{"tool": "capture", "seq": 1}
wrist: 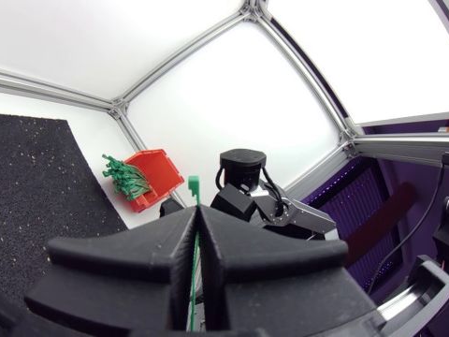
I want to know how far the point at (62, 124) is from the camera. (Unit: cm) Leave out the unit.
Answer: 43.5
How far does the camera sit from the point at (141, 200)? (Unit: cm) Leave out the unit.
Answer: 52.8
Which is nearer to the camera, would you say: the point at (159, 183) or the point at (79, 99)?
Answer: point at (79, 99)
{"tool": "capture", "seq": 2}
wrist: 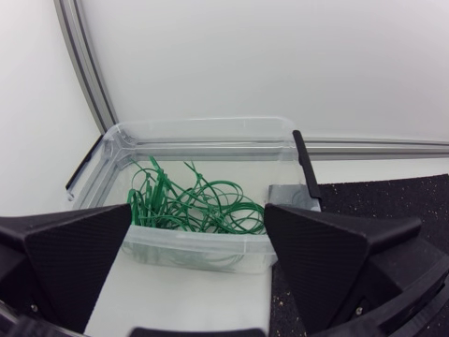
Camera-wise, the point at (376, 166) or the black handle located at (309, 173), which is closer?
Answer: black handle located at (309, 173)
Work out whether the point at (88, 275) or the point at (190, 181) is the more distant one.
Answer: point at (190, 181)
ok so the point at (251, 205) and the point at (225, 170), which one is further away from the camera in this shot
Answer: point at (225, 170)
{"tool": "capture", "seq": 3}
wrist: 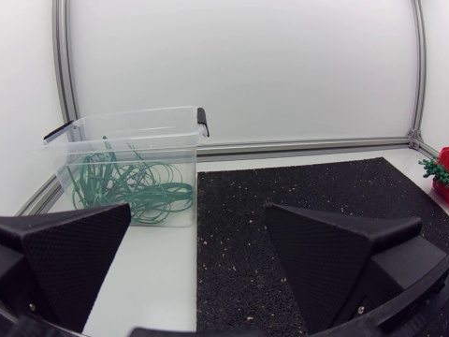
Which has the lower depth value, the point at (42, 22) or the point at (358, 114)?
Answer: point at (42, 22)
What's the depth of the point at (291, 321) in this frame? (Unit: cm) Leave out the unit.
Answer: 19.4
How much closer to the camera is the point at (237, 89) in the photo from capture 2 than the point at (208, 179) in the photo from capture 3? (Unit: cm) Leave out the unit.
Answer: 6.6
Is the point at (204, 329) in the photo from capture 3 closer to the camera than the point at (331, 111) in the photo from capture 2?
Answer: Yes
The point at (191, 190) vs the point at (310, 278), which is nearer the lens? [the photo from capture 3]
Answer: point at (310, 278)
